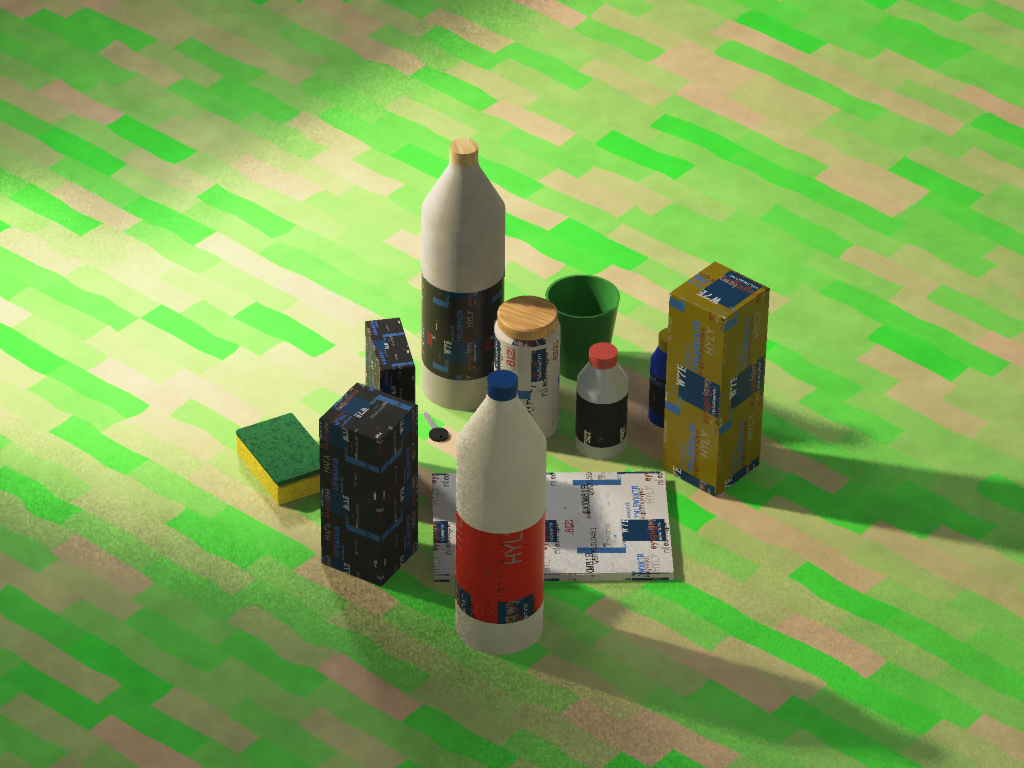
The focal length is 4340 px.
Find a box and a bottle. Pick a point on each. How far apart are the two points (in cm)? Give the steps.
Box: at (369, 483), depth ≈ 434.0 cm
Bottle: at (461, 280), depth ≈ 454.7 cm
Difference across the image ≈ 22.6 cm
Depth difference = 454.7 - 434.0 = 20.7 cm
Distance = √(difference across the image² + depth difference²) = √(22.6² + 20.7²) = 30.6 cm
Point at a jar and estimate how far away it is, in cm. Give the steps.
Location: (531, 355)
Opposite edges: (494, 365), (559, 367)
Size in the image = √((559 - 494)² + (367 - 365)²) = 65 px
Real size ≈ 6.8 cm
Depth = focal length × real size / size in the image = 4340 × 6.8 / 65 = 454.0 cm
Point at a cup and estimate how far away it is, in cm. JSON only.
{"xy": [582, 317], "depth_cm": 463.0}
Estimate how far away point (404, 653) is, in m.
4.33
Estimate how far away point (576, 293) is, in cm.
470.1
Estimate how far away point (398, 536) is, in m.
4.41
